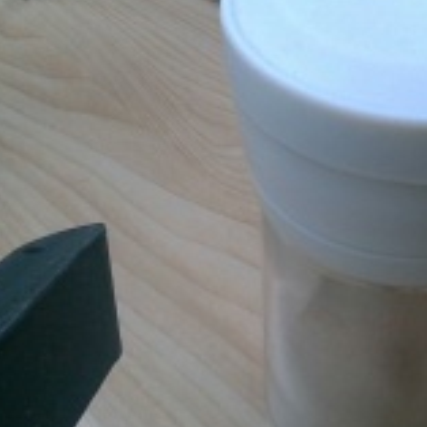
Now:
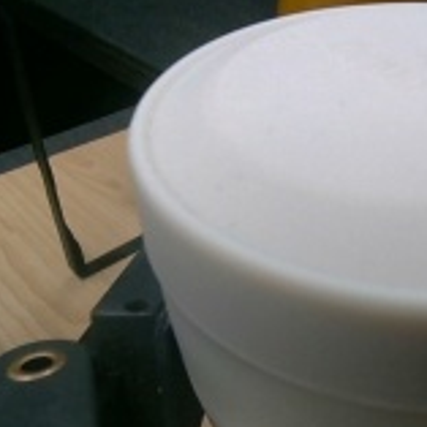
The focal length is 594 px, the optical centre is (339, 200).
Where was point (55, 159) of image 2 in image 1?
out of view
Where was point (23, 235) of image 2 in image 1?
out of view
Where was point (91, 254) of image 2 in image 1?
out of view
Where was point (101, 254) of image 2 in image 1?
out of view
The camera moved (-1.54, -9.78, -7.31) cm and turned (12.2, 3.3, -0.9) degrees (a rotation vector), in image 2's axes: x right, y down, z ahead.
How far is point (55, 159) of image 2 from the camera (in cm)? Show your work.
In image 1: out of view, so can't triangulate
Depth by eye: about 51.8 cm
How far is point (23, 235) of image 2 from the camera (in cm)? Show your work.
In image 1: out of view, so can't triangulate
Depth by eye: about 43.5 cm
